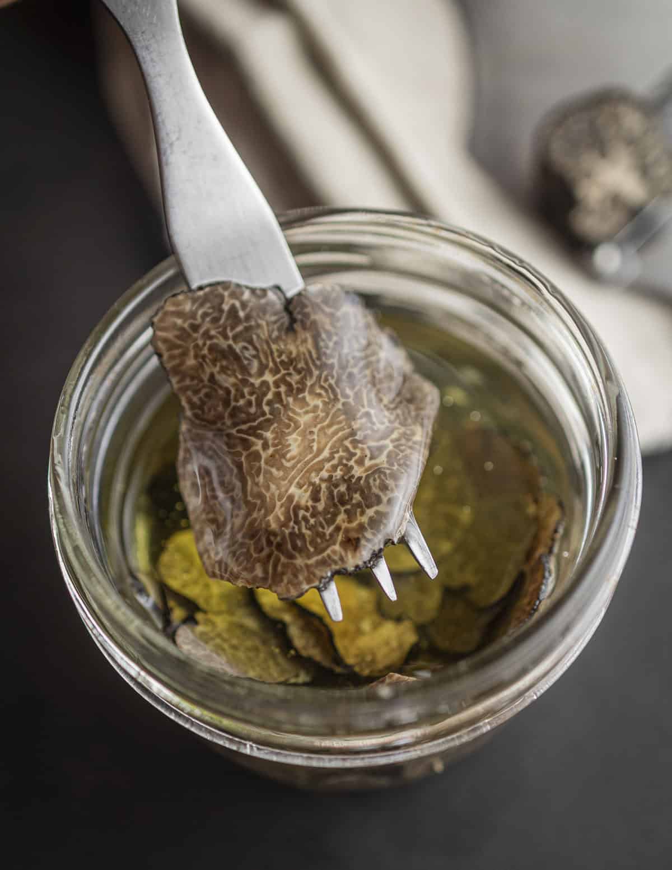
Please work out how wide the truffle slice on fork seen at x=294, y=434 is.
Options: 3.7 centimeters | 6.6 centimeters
3.7 centimeters
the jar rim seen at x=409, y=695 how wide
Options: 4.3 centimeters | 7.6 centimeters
7.6 centimeters
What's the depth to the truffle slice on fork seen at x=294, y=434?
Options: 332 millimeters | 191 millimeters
191 millimeters
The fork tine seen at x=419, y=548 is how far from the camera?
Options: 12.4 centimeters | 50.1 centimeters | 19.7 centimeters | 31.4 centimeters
19.7 centimeters
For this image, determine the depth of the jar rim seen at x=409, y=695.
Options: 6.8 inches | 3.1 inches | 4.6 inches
6.8 inches
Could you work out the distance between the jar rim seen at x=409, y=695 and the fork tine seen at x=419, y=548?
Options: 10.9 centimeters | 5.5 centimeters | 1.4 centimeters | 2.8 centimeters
2.8 centimeters
